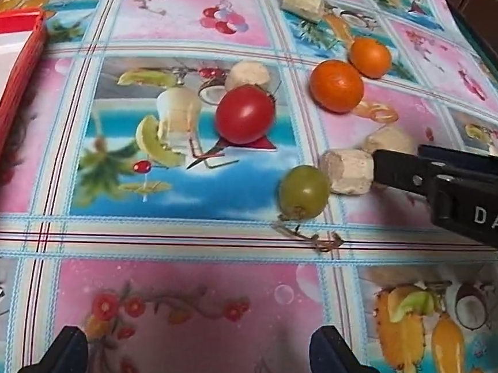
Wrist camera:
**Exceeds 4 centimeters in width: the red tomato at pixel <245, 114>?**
nope

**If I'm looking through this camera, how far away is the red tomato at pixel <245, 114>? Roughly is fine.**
17 centimeters

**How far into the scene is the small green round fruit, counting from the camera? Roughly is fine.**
16 centimeters

